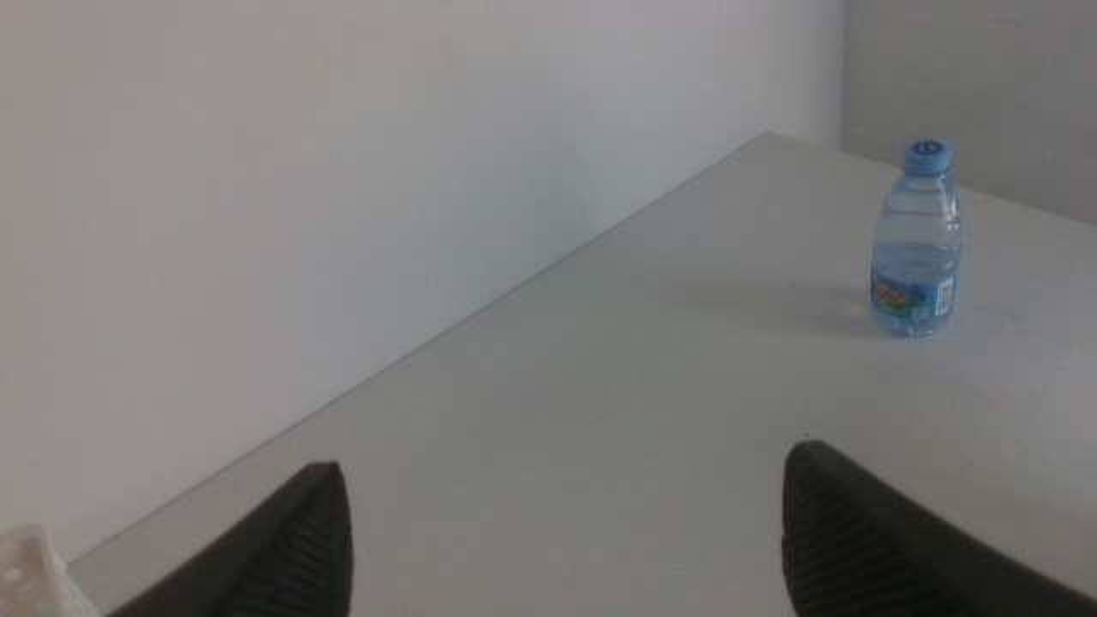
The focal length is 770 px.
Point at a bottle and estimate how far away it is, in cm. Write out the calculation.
Pixel: (916, 244)
Opposite edges: (910, 335), (923, 140)
Size in pixels = sqrt((923 - 910)**2 + (335 - 140)**2) = 195 px
Physical size ~ 15.9 cm
Distance from the camera = focal length * physical size / size in pixels = 770 * 15.9 / 195 = 62.8 cm
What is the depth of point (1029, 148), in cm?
89.1
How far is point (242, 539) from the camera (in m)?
0.091
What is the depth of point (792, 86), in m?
0.943
